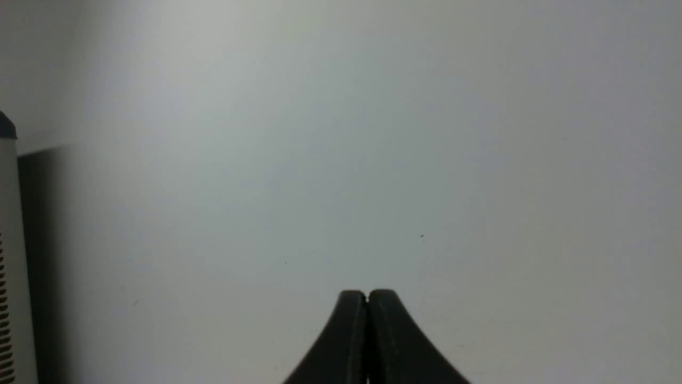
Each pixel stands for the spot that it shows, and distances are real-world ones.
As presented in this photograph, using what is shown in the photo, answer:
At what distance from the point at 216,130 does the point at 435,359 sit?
0.812m

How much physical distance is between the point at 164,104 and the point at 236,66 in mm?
167

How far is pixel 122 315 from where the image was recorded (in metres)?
0.941

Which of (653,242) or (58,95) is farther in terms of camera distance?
(58,95)

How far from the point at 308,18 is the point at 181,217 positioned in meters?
0.413

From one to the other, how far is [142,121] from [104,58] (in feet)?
0.512

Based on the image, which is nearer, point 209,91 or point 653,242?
point 653,242

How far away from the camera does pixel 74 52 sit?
970mm

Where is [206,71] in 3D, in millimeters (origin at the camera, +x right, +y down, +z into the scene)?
(-253, -226, 847)

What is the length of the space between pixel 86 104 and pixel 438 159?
719mm

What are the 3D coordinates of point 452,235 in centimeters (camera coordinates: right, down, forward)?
(14.0, 4.8, 67.3)

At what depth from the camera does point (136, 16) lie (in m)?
0.906

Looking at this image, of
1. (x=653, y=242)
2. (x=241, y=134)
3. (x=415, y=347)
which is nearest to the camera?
(x=415, y=347)

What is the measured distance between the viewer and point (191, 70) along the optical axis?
860 mm

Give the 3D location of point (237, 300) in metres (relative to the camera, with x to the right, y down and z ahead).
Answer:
(-0.195, 0.172, 0.834)

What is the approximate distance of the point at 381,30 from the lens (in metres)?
0.716

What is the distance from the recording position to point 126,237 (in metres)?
0.929

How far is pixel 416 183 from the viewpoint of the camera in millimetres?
692

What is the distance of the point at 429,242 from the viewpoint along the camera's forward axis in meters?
0.687

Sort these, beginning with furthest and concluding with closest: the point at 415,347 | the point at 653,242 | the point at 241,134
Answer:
1. the point at 241,134
2. the point at 653,242
3. the point at 415,347

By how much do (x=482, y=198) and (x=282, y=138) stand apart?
0.332 meters

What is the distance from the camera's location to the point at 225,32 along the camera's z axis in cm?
82.9

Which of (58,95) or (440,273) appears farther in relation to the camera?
(58,95)
